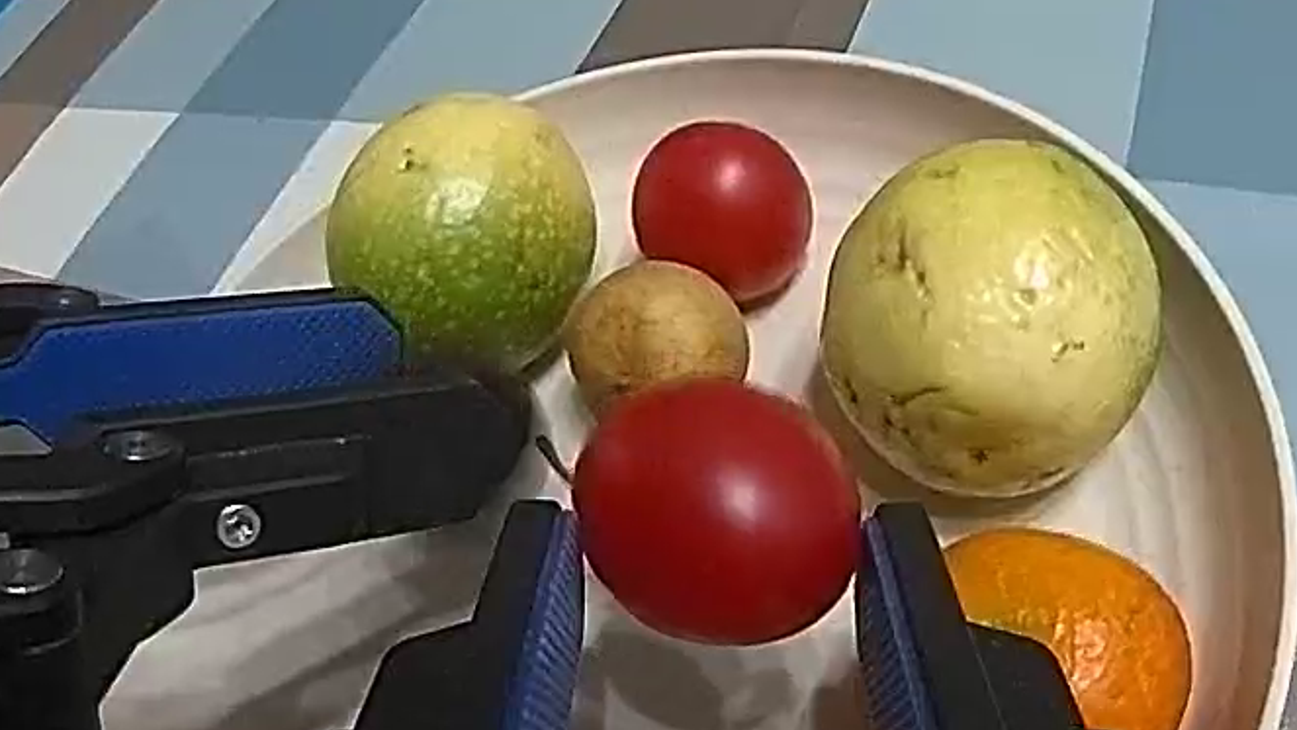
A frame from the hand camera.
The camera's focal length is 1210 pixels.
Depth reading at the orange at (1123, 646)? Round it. 5 inches
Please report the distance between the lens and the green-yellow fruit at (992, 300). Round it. 6 inches
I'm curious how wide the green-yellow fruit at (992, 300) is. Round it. 2 inches
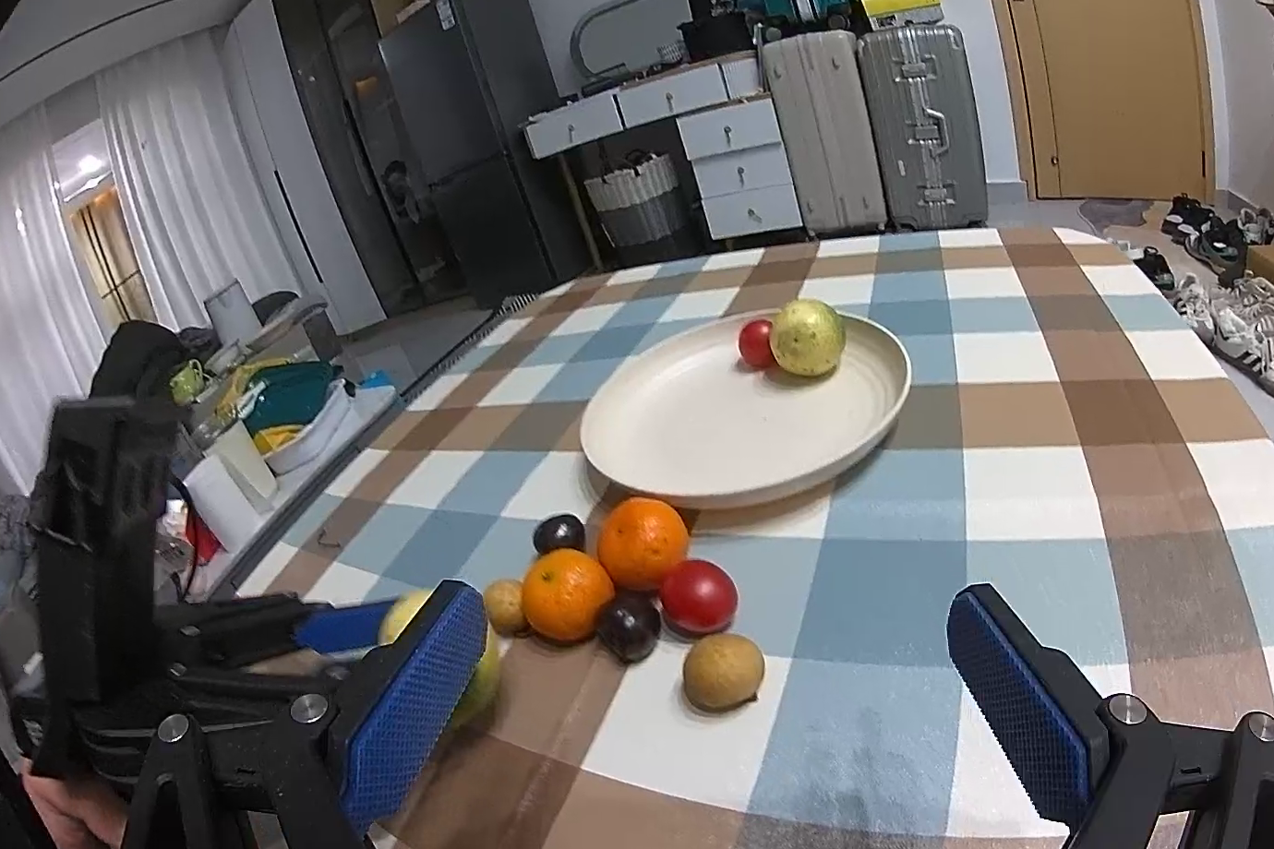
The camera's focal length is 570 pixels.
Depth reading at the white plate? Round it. 14 inches
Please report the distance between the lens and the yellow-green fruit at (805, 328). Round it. 13 inches
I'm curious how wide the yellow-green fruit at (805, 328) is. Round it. 2 inches
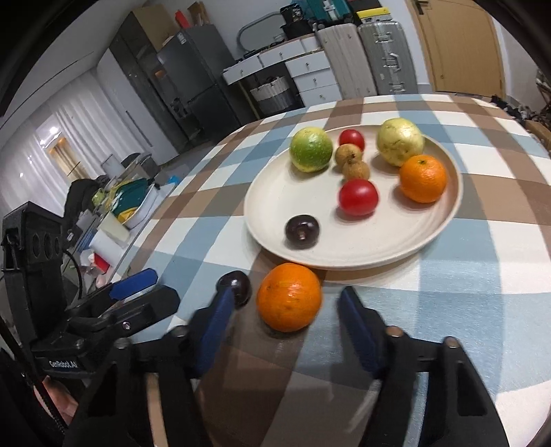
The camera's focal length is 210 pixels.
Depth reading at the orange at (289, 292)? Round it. 4 inches
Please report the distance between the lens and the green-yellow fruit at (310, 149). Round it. 8 inches
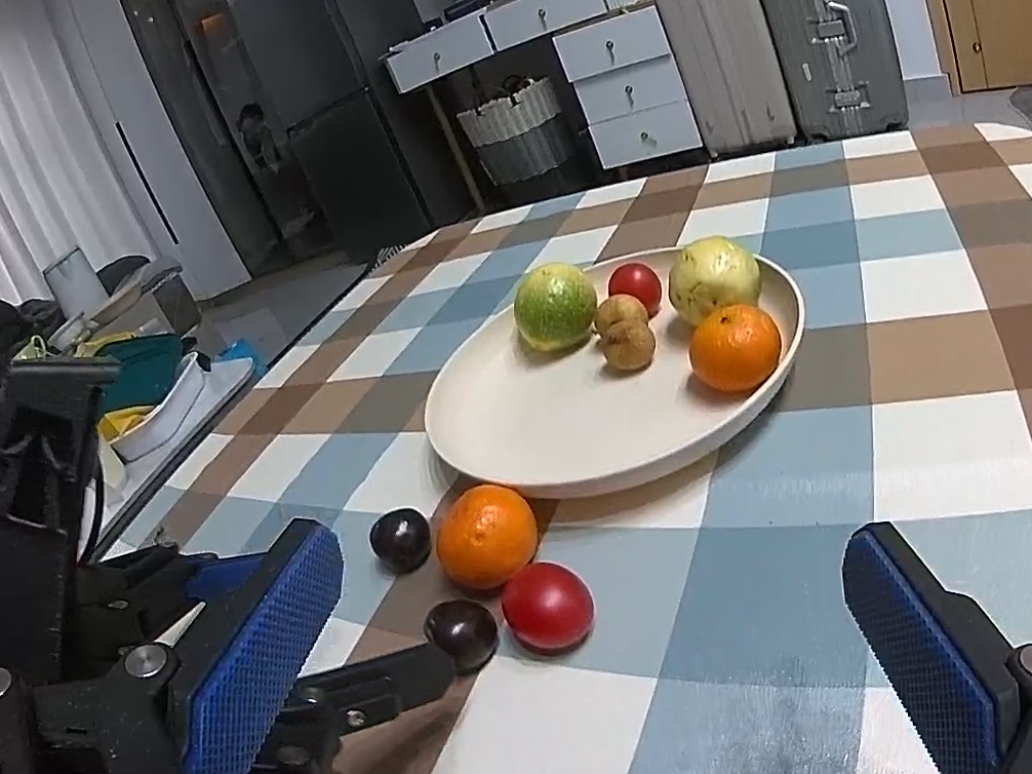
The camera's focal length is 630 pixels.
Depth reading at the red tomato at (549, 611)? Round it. 8 inches
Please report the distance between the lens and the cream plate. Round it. 12 inches
